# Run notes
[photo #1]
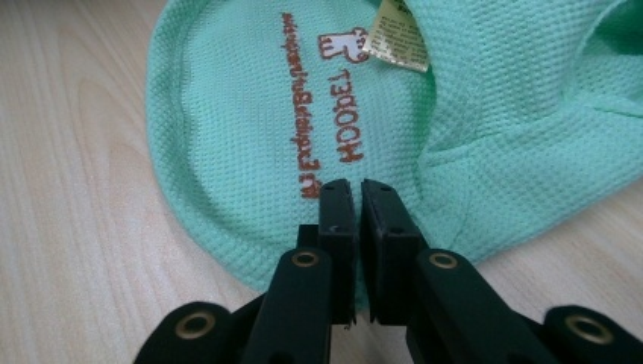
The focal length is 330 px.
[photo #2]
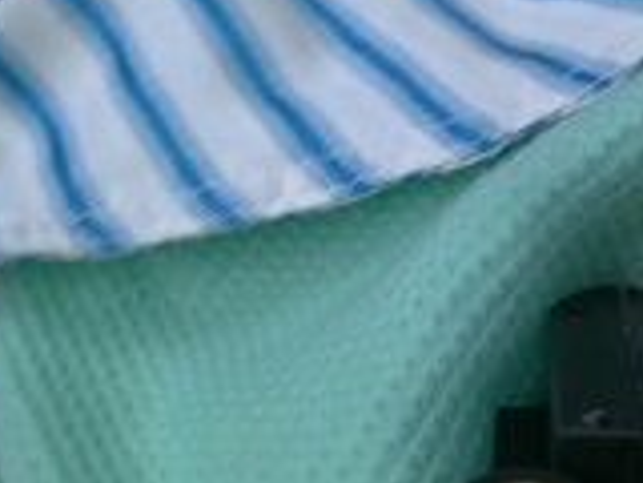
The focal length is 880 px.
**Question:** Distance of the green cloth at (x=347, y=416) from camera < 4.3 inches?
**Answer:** yes

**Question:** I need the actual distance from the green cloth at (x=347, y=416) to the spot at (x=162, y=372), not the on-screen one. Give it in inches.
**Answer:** Somewhere around 1.0 inches.

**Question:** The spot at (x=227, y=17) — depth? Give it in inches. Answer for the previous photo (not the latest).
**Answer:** That's 6.1 inches.

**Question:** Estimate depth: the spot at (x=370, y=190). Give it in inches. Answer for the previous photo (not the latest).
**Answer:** The camera is 3.6 inches from the spot at (x=370, y=190).

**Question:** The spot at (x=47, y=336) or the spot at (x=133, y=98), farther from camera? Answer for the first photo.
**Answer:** The spot at (x=133, y=98) is more distant.

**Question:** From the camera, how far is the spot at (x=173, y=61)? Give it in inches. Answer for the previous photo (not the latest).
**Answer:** Maybe 5.5 inches.

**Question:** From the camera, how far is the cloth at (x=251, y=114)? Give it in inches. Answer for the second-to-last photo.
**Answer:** The depth is 4.7 inches.

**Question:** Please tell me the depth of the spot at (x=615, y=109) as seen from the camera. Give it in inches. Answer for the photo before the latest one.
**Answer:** It's 4.1 inches away.

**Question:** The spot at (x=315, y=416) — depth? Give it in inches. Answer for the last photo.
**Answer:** 3.4 inches from the camera.

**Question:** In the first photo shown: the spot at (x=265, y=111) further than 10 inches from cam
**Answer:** no

